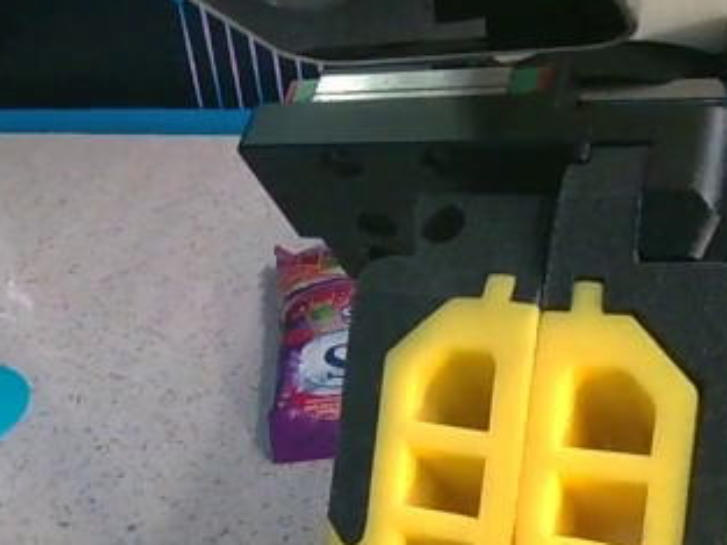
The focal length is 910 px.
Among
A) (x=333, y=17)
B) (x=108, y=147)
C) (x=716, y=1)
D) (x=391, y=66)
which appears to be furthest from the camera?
(x=108, y=147)

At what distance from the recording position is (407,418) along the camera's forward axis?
0.113 meters

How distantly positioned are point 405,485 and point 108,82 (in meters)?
0.750

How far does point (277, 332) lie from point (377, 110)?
336mm

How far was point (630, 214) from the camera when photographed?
0.352ft

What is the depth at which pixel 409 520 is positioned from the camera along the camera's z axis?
0.362 feet

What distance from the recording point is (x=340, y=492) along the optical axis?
0.115 m

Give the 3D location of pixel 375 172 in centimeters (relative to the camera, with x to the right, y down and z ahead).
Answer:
(0.2, -1.4, 13.1)

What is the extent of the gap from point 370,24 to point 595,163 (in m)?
0.034

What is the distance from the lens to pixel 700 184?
0.105m

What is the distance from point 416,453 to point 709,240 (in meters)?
0.043

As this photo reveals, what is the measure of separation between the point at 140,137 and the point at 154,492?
39.9cm

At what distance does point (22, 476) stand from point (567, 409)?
365 millimetres

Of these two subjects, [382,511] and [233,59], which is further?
[233,59]

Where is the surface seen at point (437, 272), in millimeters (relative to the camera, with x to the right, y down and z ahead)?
(10, 0, 118)

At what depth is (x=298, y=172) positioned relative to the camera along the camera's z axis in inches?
5.38

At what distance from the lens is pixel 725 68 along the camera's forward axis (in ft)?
0.382

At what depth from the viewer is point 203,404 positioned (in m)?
0.444

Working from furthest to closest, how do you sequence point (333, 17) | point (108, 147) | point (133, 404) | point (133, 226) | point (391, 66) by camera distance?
point (108, 147) → point (133, 226) → point (133, 404) → point (391, 66) → point (333, 17)

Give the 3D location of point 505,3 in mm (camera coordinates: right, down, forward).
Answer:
(13, -25, 88)

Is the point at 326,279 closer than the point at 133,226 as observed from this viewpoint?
Yes

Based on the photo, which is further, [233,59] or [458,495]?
[233,59]

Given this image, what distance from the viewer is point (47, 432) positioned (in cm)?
43.7
